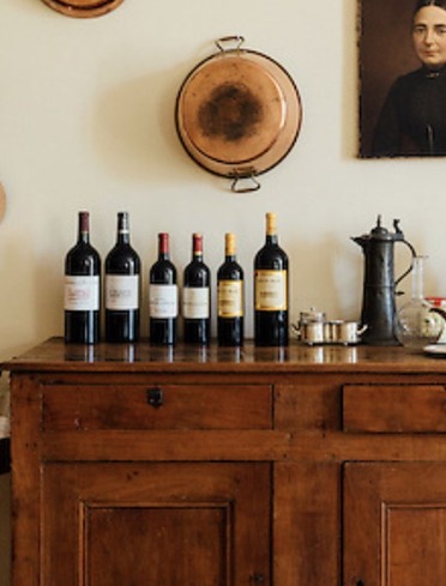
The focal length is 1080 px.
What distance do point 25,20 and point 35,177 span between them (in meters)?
0.45

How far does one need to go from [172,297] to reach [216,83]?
2.00ft

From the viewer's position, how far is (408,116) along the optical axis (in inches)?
118

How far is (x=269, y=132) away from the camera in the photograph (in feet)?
9.72

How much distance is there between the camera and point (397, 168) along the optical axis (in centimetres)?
301

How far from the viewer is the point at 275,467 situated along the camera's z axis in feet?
8.25

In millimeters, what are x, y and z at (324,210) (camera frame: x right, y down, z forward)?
(286, -234, 3033)

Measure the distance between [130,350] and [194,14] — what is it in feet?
3.23

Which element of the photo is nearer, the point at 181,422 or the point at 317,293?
the point at 181,422

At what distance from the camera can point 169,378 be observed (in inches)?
98.8

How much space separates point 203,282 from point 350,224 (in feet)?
1.51

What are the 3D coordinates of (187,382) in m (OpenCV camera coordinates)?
(-0.08, 0.21, 2.51)

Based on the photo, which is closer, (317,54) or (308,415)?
(308,415)

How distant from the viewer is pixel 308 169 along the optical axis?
3.04 m

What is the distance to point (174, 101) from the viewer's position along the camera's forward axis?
3.05 m

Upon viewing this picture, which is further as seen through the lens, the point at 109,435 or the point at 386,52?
the point at 386,52

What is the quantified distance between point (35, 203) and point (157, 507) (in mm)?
1005

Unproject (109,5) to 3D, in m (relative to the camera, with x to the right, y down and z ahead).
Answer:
(-0.32, -0.81, 3.02)

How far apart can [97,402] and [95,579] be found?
41cm

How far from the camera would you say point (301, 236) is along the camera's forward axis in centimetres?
304

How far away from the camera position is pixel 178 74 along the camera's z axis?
10.0ft
